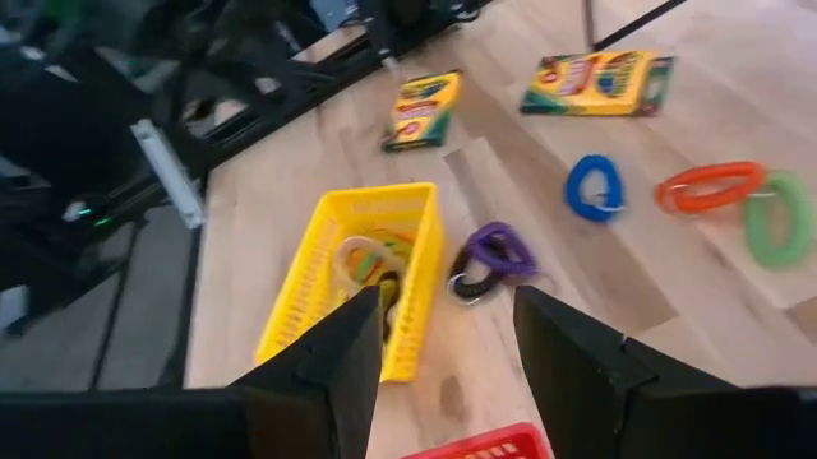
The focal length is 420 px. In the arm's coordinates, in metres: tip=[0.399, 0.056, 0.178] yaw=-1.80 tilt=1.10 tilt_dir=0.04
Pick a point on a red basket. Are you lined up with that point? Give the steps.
Red basket: at (512, 441)
Going straight down, the gripper lands at: (585, 440)
Error right in the image ≈ -0.029 m
Error up in the image ≈ -0.007 m
Image right, in the arm's axes = (cos(yaw), sin(yaw)) = (cos(-1.80), sin(-1.80)) = (-0.227, -0.974)
Image up, in the arm's axes = (-sin(yaw), cos(yaw)) = (0.974, -0.227)
Move = error right × image right + error up × image up = -0.029 × (-0.227, -0.974) + (-0.007) × (0.974, -0.227) = (0.000, 0.030) m
New position = tip + move = (0.399, 0.056) + (0.000, 0.030) = (0.399, 0.086) m
Length of the move = √(0.000² + 0.030²) = 0.030 m
Lined up (within 0.02 m)? 0.030 ≥ 0.02, so no
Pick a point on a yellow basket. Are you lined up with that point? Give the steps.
Yellow basket: at (396, 208)
Going straight down, the gripper lands at: (585, 440)
Error right in the image ≈ -0.099 m
Error up in the image ≈ 0.177 m
Image right, in the arm's axes = (cos(yaw), sin(yaw)) = (cos(-1.80), sin(-1.80)) = (-0.227, -0.974)
Image up, in the arm's axes = (-sin(yaw), cos(yaw)) = (0.974, -0.227)
Move = error right × image right + error up × image up = -0.099 × (-0.227, -0.974) + 0.177 × (0.974, -0.227) = (0.195, 0.056) m
New position = tip + move = (0.399, 0.056) + (0.195, 0.056) = (0.594, 0.112) m
Length of the move = √(0.195² + 0.056²) = 0.203 m
Lined up (within 0.02 m)? 0.203 ≥ 0.02, so no
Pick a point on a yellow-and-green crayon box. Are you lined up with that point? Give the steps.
Yellow-and-green crayon box: at (600, 83)
Going straight down, the gripper lands at: (585, 440)
Error right in the image ≈ 0.086 m
Error up in the image ≈ 0.272 m
Image right, in the arm's axes = (cos(yaw), sin(yaw)) = (cos(-1.80), sin(-1.80)) = (-0.227, -0.974)
Image up, in the arm's axes = (-sin(yaw), cos(yaw)) = (0.974, -0.227)
Move = error right × image right + error up × image up = 0.086 × (-0.227, -0.974) + 0.272 × (0.974, -0.227) = (0.245, -0.146) m
New position = tip + move = (0.399, 0.056) + (0.245, -0.146) = (0.644, -0.090) m
Length of the move = √(0.245² + (-0.146)²) = 0.285 m
Lined up (within 0.02 m)? 0.285 ≥ 0.02, so no
